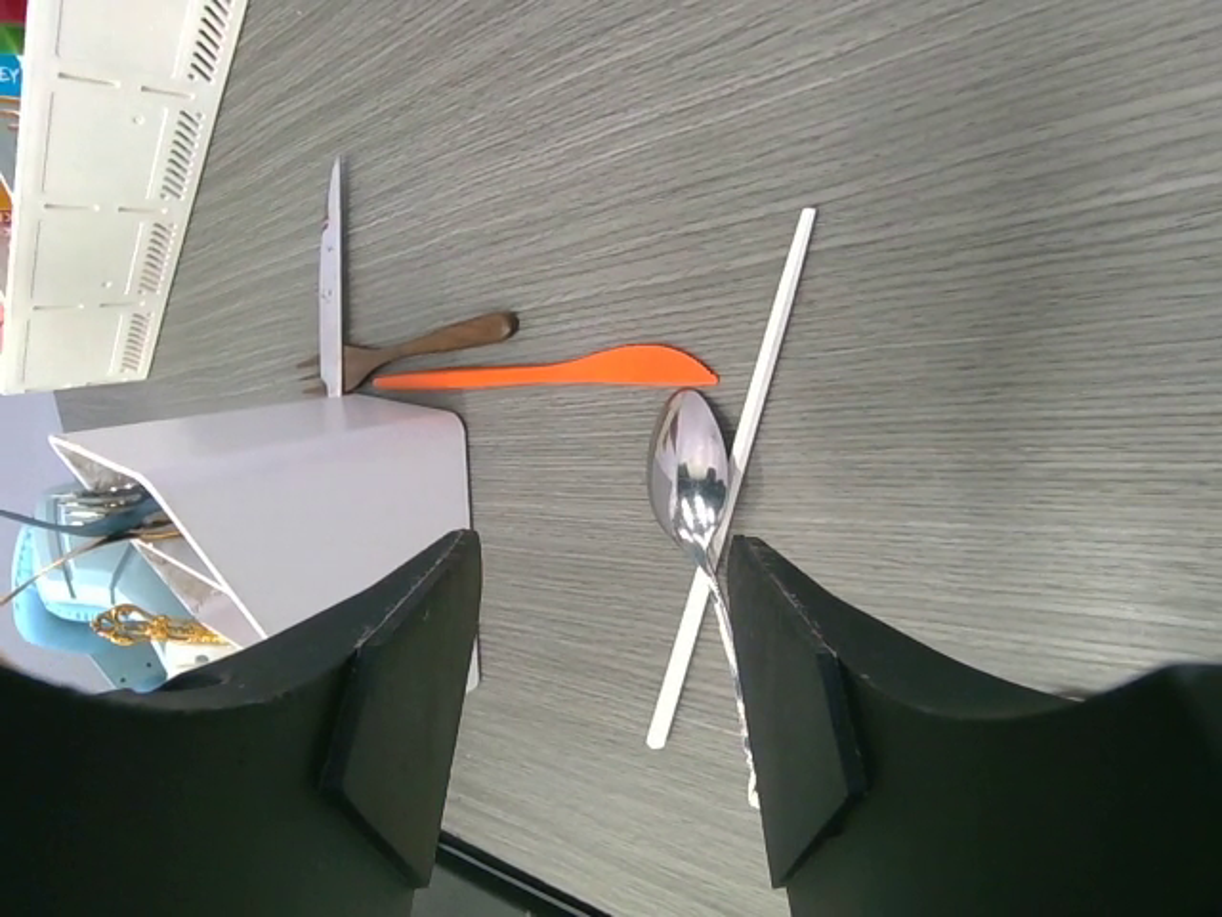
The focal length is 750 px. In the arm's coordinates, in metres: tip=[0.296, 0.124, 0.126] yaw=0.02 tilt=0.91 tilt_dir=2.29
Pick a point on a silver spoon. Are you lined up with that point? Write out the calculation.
Silver spoon: at (690, 463)
Going straight down, the gripper lands at: (831, 456)
Offset right in the image ≈ -0.046 m
Offset up in the image ≈ -0.008 m
Image right, in the arm's axes = (cos(yaw), sin(yaw)) = (cos(0.02), sin(0.02)) = (1.000, 0.020)
Image up, in the arm's axes = (-sin(yaw), cos(yaw)) = (-0.020, 1.000)
Move = offset right × image right + offset up × image up = -0.046 × (1.000, 0.020) + (-0.008) × (-0.020, 1.000) = (-0.046, -0.009) m
Goal = tip + move = (0.296, 0.124) + (-0.046, -0.009) = (0.250, 0.115) m
Distance to move = √((-0.046)² + (-0.009)²) = 0.047 m
Lined up (within 0.02 m)? 0.047 ≥ 0.02, so no
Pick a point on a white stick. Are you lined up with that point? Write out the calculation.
White stick: at (766, 363)
Going straight down, the gripper lands at: (831, 456)
Offset right in the image ≈ -0.021 m
Offset up in the image ≈ 0.027 m
Image right, in the arm's axes = (cos(yaw), sin(yaw)) = (cos(0.02), sin(0.02)) = (1.000, 0.020)
Image up, in the arm's axes = (-sin(yaw), cos(yaw)) = (-0.020, 1.000)
Move = offset right × image right + offset up × image up = -0.021 × (1.000, 0.020) + 0.027 × (-0.020, 1.000) = (-0.022, 0.027) m
Goal = tip + move = (0.296, 0.124) + (-0.022, 0.027) = (0.274, 0.151) m
Distance to move = √((-0.022)² + 0.027²) = 0.035 m
Lined up (within 0.02 m)? 0.035 ≥ 0.02, so no
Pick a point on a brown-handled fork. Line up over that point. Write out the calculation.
Brown-handled fork: at (499, 325)
Going straight down, the gripper lands at: (831, 456)
Offset right in the image ≈ -0.140 m
Offset up in the image ≈ 0.035 m
Image right, in the arm's axes = (cos(yaw), sin(yaw)) = (cos(0.02), sin(0.02)) = (1.000, 0.020)
Image up, in the arm's axes = (-sin(yaw), cos(yaw)) = (-0.020, 1.000)
Move = offset right × image right + offset up × image up = -0.140 × (1.000, 0.020) + 0.035 × (-0.020, 1.000) = (-0.141, 0.032) m
Goal = tip + move = (0.296, 0.124) + (-0.141, 0.032) = (0.155, 0.156) m
Distance to move = √((-0.141)² + 0.032²) = 0.145 m
Lined up before moving (within 0.02 m)? 0.145 ≥ 0.02, so no
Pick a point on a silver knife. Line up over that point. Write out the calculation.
Silver knife: at (333, 224)
Going straight down, the gripper lands at: (831, 456)
Offset right in the image ≈ -0.255 m
Offset up in the image ≈ 0.080 m
Image right, in the arm's axes = (cos(yaw), sin(yaw)) = (cos(0.02), sin(0.02)) = (1.000, 0.020)
Image up, in the arm's axes = (-sin(yaw), cos(yaw)) = (-0.020, 1.000)
Move = offset right × image right + offset up × image up = -0.255 × (1.000, 0.020) + 0.080 × (-0.020, 1.000) = (-0.257, 0.075) m
Goal = tip + move = (0.296, 0.124) + (-0.257, 0.075) = (0.039, 0.199) m
Distance to move = √((-0.257)² + 0.075²) = 0.268 m
Lined up before moving (within 0.02 m)? 0.268 ≥ 0.02, so no
